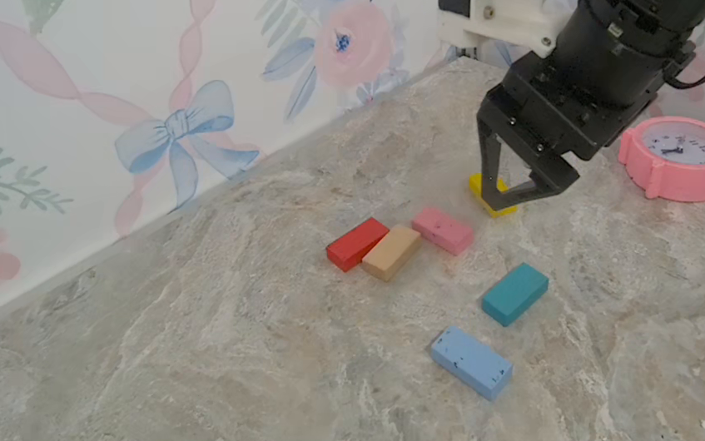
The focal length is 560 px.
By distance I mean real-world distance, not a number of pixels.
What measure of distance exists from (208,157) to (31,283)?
0.215 meters

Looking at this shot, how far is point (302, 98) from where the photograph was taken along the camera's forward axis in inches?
29.78

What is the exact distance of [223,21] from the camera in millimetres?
644

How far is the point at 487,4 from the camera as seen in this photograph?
1.055 ft

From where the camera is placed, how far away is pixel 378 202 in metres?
0.625

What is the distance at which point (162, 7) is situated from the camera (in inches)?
23.50

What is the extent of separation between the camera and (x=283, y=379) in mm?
470

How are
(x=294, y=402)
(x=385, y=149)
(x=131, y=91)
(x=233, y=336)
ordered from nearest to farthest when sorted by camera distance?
(x=294, y=402) < (x=233, y=336) < (x=131, y=91) < (x=385, y=149)

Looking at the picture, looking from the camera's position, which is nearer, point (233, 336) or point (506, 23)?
point (506, 23)

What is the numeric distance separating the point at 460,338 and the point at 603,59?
0.252m

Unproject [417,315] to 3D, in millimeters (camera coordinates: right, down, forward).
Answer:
(59, 77, 498)

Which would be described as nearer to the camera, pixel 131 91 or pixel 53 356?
pixel 53 356

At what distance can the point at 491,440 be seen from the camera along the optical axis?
1.331 ft

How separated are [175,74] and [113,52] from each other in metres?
0.068

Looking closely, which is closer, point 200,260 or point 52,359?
point 52,359

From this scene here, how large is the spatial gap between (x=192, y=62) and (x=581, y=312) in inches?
18.77

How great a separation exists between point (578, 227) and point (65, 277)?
1.696 feet

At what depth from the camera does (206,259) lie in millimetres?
589

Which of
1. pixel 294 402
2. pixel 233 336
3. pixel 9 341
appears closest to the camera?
pixel 294 402

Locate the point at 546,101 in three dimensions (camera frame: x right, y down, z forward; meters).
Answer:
(0.106, -0.061, 0.290)

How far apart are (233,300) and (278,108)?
0.284 meters

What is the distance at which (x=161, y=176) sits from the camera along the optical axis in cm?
66.4

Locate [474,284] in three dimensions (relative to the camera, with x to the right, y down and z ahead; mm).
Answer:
(115, 54, 517)
